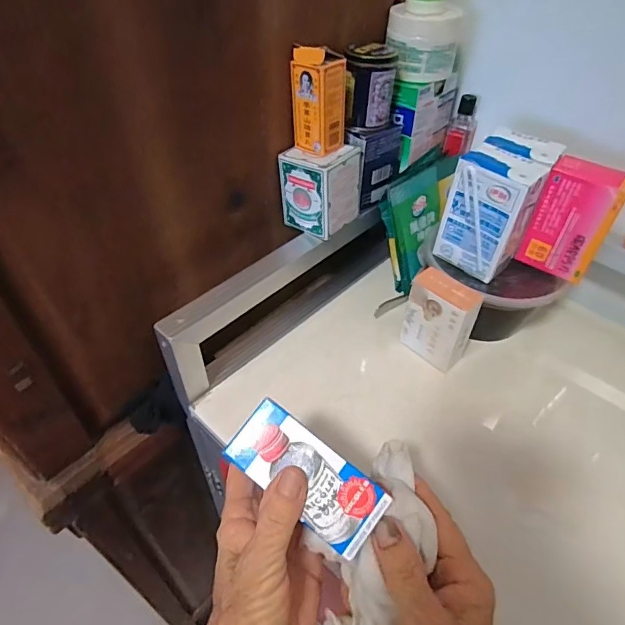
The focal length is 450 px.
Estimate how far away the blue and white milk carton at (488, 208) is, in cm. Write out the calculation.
Opposite edges: (519, 135), (461, 271)
Actual size: about 13.5 cm
Size in the image = sqrt((519 - 461)^2 + (271 - 135)^2) = 148 px
Depth = focal length * actual size / size in the image = 450 * 13.5 / 148 = 41.0 cm
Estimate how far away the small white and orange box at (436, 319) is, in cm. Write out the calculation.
Opposite edges: (453, 278), (422, 358)
Actual size: about 8.3 cm
Size in the image = sqrt((453 - 422)^2 + (358 - 278)^2) = 86 px
Depth = focal length * actual size / size in the image = 450 * 8.3 / 86 = 43.4 cm
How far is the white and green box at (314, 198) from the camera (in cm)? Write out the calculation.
Opposite edges: (324, 156), (324, 240)
Actual size: about 8.3 cm
Size in the image = 240 - 156 = 84 px
Depth = focal length * actual size / size in the image = 450 * 8.3 / 84 = 44.5 cm
